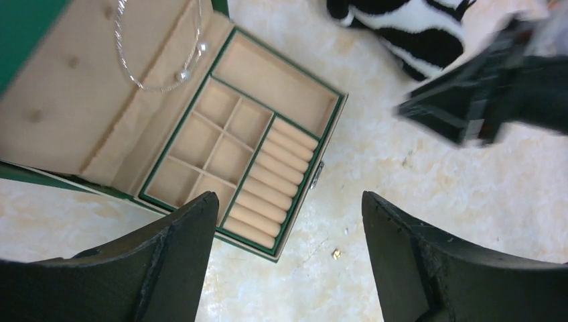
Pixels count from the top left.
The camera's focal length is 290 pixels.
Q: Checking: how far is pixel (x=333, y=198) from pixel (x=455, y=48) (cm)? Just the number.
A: 28.7
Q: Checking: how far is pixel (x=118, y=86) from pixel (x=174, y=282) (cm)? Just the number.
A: 19.6
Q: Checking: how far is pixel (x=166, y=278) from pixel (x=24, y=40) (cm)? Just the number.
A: 14.4
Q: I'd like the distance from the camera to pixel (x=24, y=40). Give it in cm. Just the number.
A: 14.1
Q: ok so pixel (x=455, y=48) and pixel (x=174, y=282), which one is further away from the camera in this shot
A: pixel (x=455, y=48)
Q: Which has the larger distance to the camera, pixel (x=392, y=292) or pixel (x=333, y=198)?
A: pixel (x=333, y=198)
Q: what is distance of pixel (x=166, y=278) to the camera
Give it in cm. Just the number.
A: 8.7
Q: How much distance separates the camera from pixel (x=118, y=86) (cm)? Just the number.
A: 23.0
